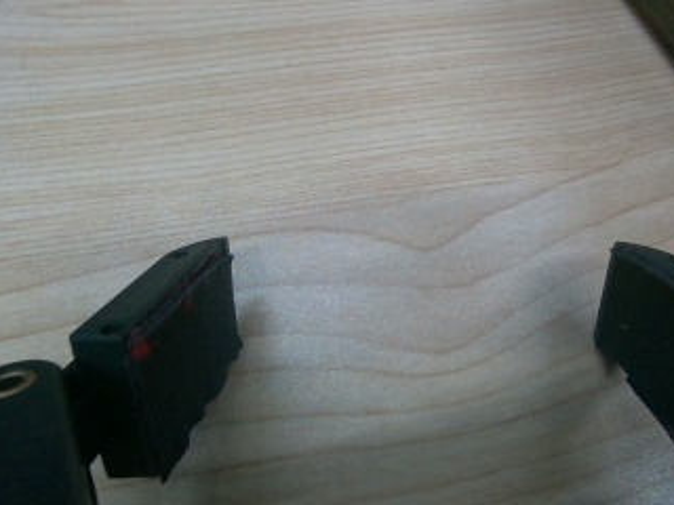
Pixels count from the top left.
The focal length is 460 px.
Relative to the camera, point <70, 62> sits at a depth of 0.147 m.
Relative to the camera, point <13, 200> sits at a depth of 0.125 m.
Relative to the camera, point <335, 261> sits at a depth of 0.110 m.
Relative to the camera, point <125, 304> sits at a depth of 0.069 m.
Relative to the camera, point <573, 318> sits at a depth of 0.098 m.
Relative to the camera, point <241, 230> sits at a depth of 0.116 m.
